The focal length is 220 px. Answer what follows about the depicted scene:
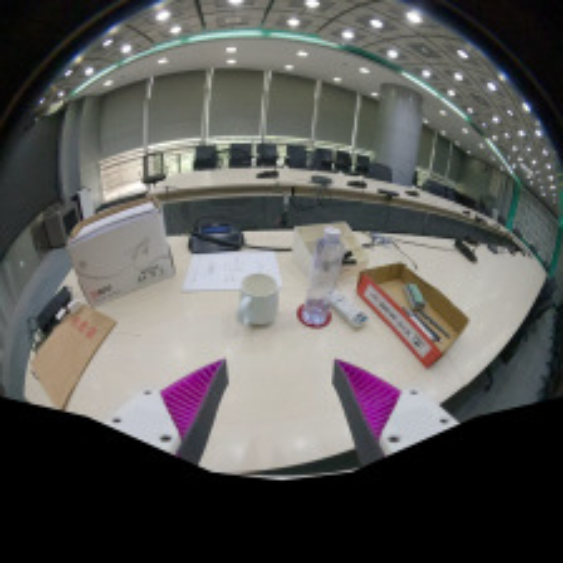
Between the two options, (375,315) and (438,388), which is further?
(375,315)

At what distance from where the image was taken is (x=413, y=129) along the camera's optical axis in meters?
2.992

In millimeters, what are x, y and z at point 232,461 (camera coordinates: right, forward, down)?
(-83, 259, 299)

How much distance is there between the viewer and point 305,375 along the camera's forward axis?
41.5cm

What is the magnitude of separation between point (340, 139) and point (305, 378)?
6.360m

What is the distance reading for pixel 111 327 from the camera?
42.9cm

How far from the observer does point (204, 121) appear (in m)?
3.627

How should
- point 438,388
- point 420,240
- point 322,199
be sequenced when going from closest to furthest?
point 438,388 < point 420,240 < point 322,199

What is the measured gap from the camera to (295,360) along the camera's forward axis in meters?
0.443

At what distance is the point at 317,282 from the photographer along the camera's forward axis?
0.450 metres

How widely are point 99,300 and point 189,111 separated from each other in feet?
16.096

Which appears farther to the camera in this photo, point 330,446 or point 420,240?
point 420,240

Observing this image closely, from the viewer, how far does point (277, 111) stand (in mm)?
4069

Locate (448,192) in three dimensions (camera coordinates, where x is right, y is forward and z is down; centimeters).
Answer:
(339.6, 321.8, -180.4)

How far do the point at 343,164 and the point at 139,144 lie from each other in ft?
16.973

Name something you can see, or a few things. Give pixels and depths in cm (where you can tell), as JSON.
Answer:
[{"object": "open orange cardboard box", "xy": [410, 310]}, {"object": "pale wooden tabletop", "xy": [265, 378], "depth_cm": 40.4}, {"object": "white cylindrical mug", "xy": [260, 300], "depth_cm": 45.4}, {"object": "large white box", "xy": [121, 252], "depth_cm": 46.9}, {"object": "small round pink-rimmed dish", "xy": [315, 315], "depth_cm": 50.5}]

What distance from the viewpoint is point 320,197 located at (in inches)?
72.98

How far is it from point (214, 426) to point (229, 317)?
270 millimetres
